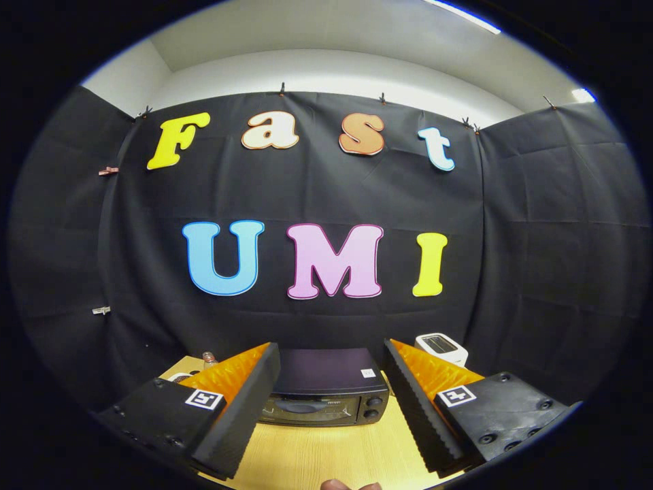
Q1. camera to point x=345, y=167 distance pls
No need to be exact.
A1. From where the picture was taken, point x=345, y=167 is about 79 centimetres away.

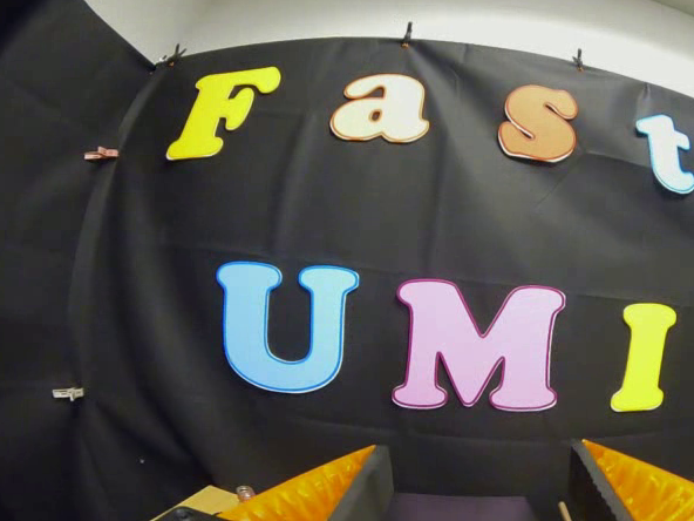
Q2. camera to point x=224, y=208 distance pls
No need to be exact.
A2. From where the picture was taken, point x=224, y=208 is about 87 centimetres away.

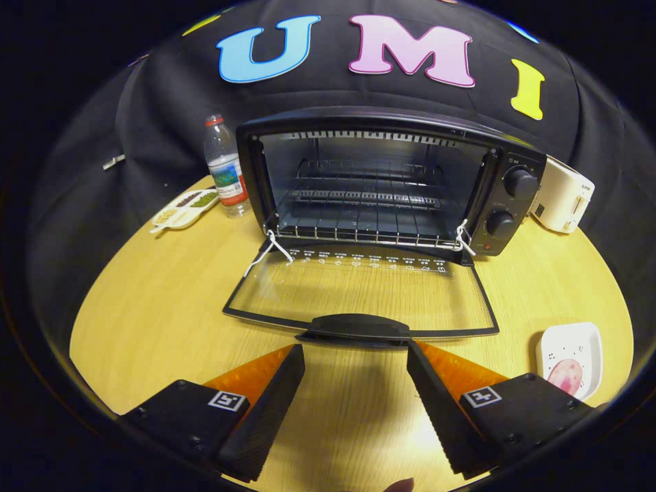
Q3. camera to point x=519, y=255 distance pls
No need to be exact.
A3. From where the picture was taken, point x=519, y=255 is about 29 centimetres away.

